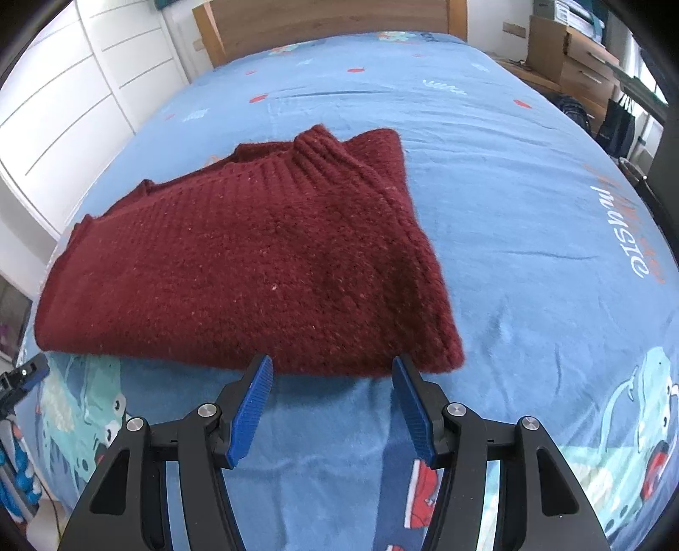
Query: how far is it the point at x=471, y=348 to the point at x=383, y=334
Answer in millimeters.
Result: Looks like 64 millimeters.
Query: Which is closer: the point at x=372, y=478, the point at x=471, y=348?
Result: It looks like the point at x=372, y=478 is nearer.
Query: In this picture, how far from the camera is the point at x=383, y=334 in millimeters?
Result: 128 millimeters, roughly.
